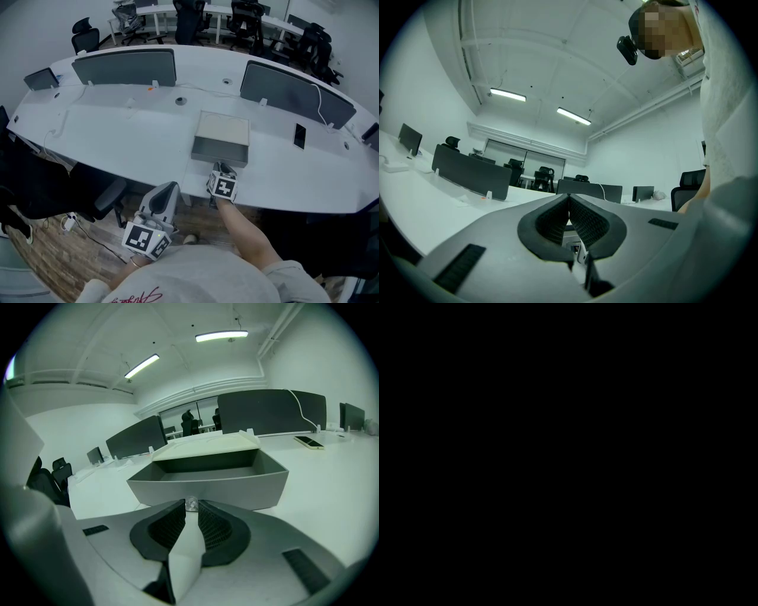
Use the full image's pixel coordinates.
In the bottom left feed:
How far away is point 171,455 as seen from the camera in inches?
7.56

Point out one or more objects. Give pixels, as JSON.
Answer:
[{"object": "small shiny knob", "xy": [190, 504]}]

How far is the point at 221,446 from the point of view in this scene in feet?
0.562

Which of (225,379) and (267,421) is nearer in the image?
(267,421)

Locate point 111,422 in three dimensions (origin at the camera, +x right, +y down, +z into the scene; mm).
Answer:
(-2720, -1148, 2339)

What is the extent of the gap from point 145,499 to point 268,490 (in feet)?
0.605

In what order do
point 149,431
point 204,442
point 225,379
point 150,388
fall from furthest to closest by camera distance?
point 150,388
point 225,379
point 149,431
point 204,442

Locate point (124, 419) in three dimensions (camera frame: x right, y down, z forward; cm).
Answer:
(-255.7, -140.3, 281.5)

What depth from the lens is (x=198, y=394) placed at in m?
2.824

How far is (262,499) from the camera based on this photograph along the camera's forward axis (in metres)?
0.097

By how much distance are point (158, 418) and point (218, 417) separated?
7.503 ft

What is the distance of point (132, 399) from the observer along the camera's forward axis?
3141 mm

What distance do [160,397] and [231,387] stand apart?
270.7 cm

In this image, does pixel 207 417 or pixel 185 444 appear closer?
pixel 185 444

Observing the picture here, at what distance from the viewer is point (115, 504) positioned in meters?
0.177

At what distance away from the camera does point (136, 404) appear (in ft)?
11.118

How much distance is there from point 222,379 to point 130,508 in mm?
3208

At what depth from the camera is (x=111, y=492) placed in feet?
0.787
